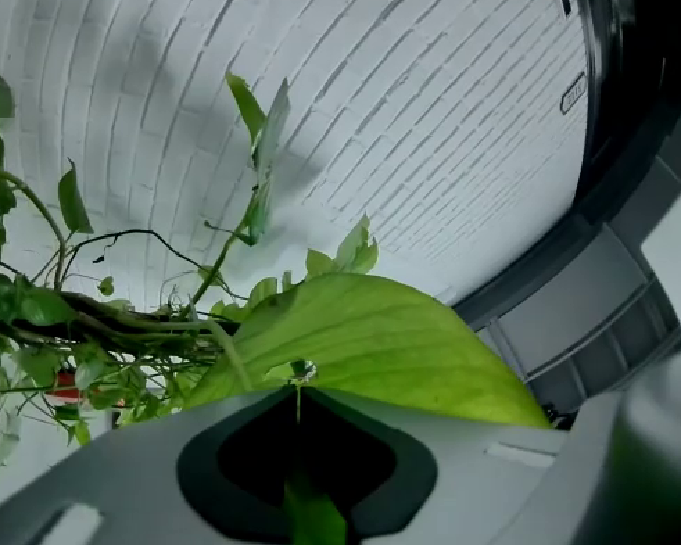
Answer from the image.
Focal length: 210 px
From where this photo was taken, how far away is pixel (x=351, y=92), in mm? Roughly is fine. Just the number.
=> 408
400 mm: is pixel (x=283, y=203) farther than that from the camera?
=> yes
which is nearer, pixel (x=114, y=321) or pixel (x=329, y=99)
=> pixel (x=114, y=321)
